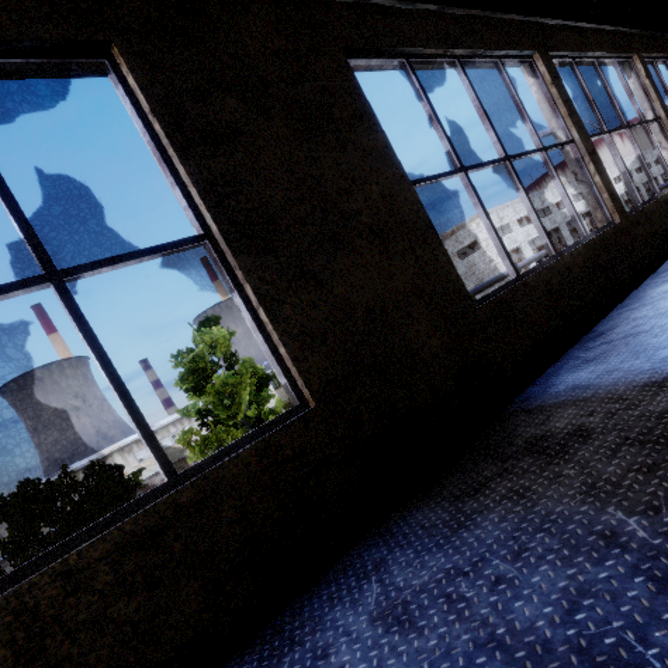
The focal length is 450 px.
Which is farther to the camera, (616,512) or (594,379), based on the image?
(594,379)

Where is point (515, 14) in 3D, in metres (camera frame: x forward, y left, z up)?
(6.18, -2.45, 4.24)

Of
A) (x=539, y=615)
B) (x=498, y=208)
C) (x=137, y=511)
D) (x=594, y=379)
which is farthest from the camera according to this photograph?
(x=498, y=208)

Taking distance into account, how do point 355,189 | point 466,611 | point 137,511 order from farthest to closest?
point 355,189 → point 137,511 → point 466,611

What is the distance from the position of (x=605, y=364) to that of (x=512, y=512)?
2.07m

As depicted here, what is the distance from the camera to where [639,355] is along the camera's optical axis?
335 cm

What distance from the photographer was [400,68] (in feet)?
16.7

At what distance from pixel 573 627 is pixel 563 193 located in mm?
5746

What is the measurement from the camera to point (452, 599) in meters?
1.77

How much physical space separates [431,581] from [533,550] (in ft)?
1.65

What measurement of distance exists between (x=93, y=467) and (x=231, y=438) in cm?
493

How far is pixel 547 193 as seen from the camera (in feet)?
167

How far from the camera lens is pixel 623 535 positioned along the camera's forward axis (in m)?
1.57

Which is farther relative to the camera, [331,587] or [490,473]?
[490,473]

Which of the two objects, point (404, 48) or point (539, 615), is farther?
point (404, 48)

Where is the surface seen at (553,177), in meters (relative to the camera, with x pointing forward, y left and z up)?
(5.83, -2.89, 2.03)

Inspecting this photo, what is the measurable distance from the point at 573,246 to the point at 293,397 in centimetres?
434

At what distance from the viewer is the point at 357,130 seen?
4.06m

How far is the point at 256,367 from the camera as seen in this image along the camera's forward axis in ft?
65.9

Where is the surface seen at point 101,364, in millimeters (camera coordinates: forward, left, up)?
(2568, 1242, -180)

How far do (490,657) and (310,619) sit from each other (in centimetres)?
116

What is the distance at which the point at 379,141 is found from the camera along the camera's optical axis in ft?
13.6

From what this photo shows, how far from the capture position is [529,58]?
6.37 metres
